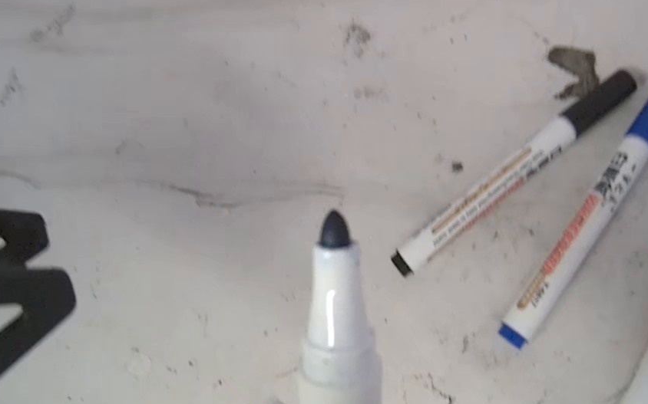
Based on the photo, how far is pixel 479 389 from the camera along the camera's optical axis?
233 mm

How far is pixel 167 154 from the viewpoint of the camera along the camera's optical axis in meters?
0.332

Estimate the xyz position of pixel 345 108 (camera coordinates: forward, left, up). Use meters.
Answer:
(0.297, -0.012, 0.050)

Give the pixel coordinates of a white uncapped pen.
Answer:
[338,367]

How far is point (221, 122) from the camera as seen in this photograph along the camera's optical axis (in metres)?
0.324

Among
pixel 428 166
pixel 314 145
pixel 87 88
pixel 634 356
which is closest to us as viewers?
pixel 634 356

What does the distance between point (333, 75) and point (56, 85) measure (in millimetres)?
217

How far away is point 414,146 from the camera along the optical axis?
27.5 cm

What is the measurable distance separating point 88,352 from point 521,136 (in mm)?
272

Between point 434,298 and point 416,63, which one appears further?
point 416,63

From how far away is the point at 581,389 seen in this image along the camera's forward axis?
8.65 inches

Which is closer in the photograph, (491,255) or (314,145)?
(491,255)

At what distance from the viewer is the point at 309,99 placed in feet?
1.005

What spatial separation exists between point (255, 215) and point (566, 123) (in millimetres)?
169

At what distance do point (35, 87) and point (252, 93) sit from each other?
185 mm

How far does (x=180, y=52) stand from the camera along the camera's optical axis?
0.352m

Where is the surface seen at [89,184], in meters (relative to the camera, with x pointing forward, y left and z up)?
(0.348, 0.155, 0.011)

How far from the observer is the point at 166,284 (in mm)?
307
